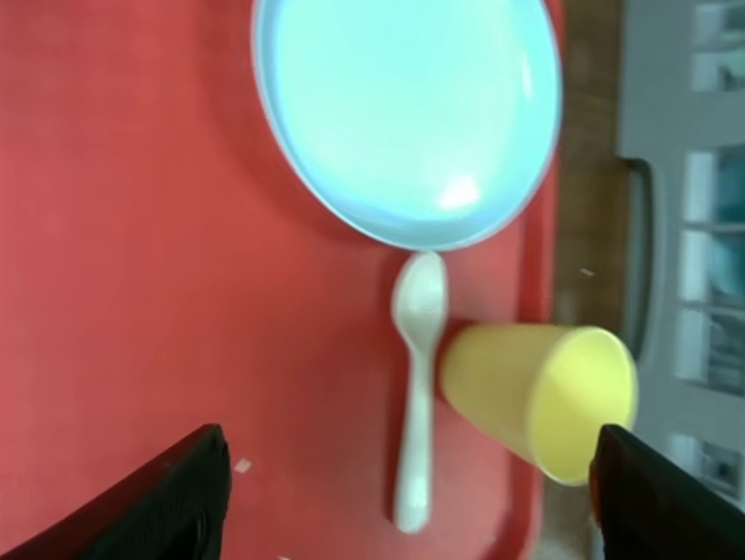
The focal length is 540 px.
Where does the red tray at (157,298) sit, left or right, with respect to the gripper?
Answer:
left
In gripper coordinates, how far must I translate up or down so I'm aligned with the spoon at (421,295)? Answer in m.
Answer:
down 0.07 metres
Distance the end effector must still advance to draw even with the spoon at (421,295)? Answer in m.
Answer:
0.19 metres
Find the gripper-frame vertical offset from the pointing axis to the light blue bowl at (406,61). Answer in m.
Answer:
up 0.04 metres
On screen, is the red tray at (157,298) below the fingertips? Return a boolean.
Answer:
false
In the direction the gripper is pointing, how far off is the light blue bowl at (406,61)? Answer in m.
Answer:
0.24 metres
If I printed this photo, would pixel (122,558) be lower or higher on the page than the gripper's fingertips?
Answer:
lower
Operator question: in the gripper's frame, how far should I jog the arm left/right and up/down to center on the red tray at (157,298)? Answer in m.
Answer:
left 0.11 metres, down 0.05 metres
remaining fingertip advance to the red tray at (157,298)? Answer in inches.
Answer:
5 inches
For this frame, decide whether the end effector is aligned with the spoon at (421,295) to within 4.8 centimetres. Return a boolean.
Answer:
false
